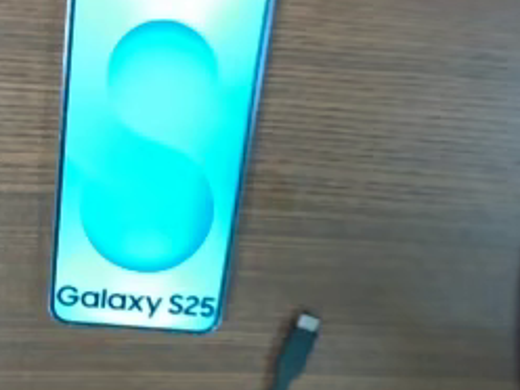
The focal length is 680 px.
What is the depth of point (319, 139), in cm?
26.5
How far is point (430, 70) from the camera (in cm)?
25.9
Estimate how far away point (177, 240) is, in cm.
26.6
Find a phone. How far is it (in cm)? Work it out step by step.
Location: (162, 133)
Edge pixels: (61, 124), (247, 138)
Apparent span = √((247 - 61)² + (138 - 124)²) = 187 px
Physical span ≈ 6.9 cm
Depth = focal length · physical span / apparent span = 680 · 6.9 / 187 = 25.1 cm
